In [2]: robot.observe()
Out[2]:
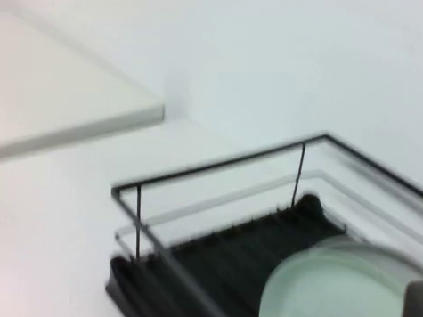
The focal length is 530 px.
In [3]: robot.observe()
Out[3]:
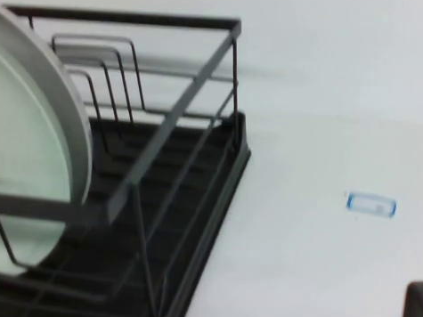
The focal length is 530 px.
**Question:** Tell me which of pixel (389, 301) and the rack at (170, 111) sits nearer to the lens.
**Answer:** Going with the rack at (170, 111).

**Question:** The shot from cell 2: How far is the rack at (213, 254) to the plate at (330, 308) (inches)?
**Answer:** Approximately 6.4 inches.

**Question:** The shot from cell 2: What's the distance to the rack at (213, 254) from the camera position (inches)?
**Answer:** About 20.2 inches.

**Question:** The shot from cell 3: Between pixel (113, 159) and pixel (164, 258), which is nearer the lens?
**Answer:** I'd say pixel (164, 258).

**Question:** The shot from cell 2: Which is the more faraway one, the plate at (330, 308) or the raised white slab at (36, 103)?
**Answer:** The raised white slab sits farther back.

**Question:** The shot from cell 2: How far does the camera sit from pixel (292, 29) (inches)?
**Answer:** Its depth is about 24.0 inches.

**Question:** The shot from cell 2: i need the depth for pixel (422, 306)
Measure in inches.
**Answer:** About 4.0 inches.

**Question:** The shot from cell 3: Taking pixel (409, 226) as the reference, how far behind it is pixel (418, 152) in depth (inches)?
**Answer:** 3.5 inches.

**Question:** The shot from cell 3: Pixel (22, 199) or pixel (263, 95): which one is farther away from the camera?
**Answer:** pixel (263, 95)

